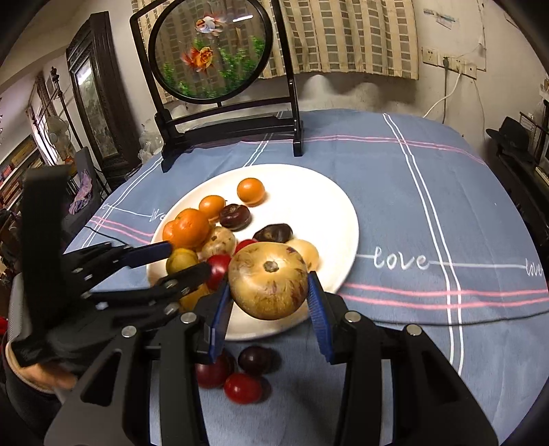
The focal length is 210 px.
(1) What would you say the width of the round tan fruit is in m?
Solution: approx. 0.043 meters
(2) Range to the black stand in m?
Solution: approx. 0.464 meters
(3) Give the depth of the red tomato relative to the camera. Report lengths in m.
Solution: approx. 0.124 meters
(4) Estimate depth: the round tan fruit. Report lengths in m.
Solution: approx. 0.108 meters
